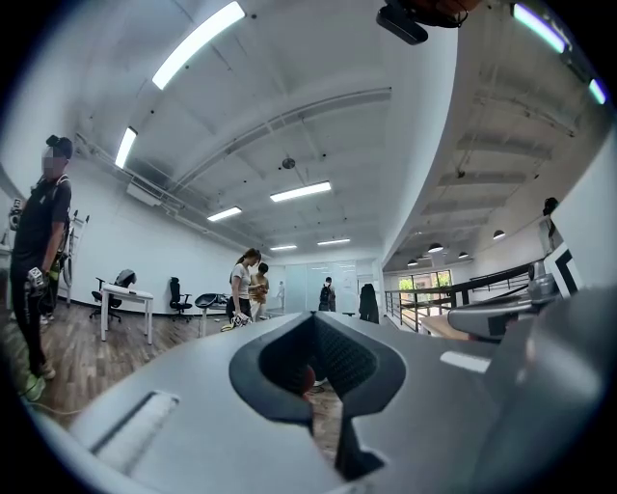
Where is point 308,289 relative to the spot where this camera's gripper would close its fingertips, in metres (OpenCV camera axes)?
(-0.577, 3.374, 10.721)

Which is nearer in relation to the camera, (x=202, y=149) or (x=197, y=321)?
(x=202, y=149)

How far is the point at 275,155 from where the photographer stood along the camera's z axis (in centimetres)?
500.5

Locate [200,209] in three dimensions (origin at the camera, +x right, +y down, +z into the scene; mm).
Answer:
(-6734, -2069, 7065)

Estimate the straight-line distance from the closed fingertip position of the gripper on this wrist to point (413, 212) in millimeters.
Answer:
4257

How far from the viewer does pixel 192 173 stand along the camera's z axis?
4885 mm

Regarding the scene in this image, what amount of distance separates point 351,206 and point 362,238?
3620 millimetres

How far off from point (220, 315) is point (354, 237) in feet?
35.82

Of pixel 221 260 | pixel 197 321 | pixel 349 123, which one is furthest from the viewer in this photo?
pixel 221 260

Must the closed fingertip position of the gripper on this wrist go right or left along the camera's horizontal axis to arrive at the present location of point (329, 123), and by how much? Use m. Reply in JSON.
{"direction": "right", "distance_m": 0.425}

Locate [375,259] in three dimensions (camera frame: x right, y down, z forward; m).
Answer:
(4.326, 0.998, 10.024)

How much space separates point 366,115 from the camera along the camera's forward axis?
11.231ft

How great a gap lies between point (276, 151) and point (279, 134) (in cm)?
76.1

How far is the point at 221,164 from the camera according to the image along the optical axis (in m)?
5.09

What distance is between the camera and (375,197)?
702.4 centimetres

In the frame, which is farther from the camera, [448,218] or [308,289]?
[308,289]

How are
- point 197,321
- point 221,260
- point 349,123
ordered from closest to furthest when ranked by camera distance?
point 349,123 < point 197,321 < point 221,260

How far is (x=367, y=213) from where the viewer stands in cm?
842.5

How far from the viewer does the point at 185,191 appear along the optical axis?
20.256 feet

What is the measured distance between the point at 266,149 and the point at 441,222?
10.67 m

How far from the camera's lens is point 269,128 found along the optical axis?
145.11 inches

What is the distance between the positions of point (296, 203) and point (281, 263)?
6294mm

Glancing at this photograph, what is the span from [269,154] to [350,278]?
29.476ft

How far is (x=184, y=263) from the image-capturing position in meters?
6.83

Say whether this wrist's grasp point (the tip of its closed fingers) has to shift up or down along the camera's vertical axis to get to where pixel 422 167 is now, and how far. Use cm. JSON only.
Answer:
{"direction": "up", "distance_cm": 151.9}

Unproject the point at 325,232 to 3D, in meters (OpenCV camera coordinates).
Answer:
(0.745, -0.994, 10.832)

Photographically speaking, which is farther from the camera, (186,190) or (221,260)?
(221,260)
